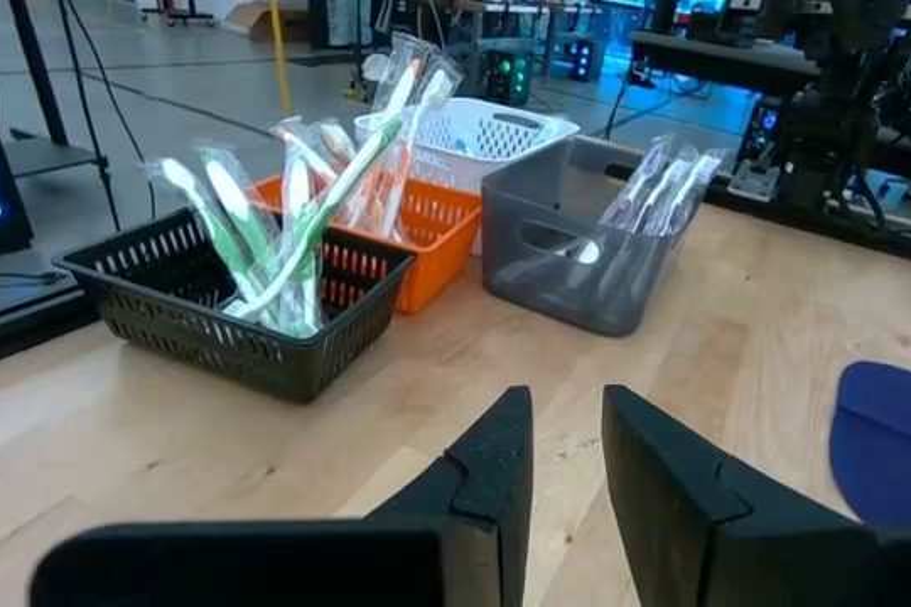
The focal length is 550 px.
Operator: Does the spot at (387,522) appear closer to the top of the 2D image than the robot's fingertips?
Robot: No.
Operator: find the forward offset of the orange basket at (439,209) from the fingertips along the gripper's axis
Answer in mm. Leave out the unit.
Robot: 337
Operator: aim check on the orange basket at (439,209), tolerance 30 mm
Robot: No.
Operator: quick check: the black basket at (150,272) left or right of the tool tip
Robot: left
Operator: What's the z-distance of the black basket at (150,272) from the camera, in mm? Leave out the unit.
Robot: 327
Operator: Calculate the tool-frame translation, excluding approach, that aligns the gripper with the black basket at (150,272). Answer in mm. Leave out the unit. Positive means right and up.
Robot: (-230, -35)
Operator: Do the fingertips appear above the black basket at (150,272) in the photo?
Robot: No.
